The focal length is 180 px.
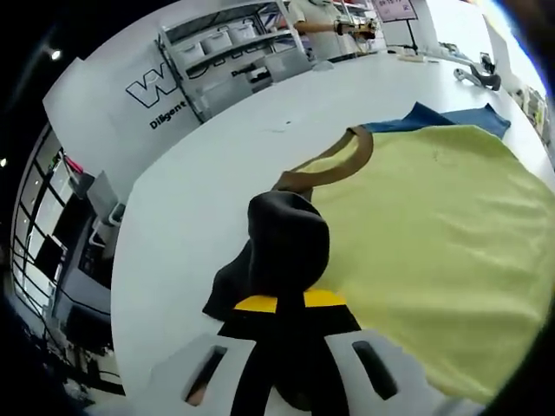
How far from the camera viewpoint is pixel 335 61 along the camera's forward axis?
99.1 cm

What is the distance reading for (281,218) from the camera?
0.08 meters

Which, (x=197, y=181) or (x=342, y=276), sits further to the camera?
(x=197, y=181)

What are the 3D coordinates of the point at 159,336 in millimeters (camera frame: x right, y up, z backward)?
(-135, -142, -130)

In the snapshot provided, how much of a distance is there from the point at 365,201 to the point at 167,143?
2514 millimetres

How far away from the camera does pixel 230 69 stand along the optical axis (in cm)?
197.9

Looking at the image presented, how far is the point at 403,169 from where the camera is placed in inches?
6.35

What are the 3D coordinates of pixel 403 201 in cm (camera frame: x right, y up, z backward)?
(10.9, 0.5, -13.9)

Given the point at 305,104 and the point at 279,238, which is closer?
the point at 279,238

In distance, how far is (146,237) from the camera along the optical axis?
267mm

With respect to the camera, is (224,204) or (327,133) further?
(327,133)

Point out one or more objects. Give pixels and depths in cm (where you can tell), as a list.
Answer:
- white table [199, 199]: 27.1 cm
- blue template [460, 117]
- yellow-green garment [434, 251]: 10.0 cm

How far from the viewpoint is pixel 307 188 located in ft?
0.63

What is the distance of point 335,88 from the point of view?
439 millimetres

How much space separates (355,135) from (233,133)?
317 millimetres

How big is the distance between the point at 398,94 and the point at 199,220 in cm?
48.7

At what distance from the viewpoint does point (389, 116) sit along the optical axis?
24.6cm

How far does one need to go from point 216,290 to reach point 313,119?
1.070 ft
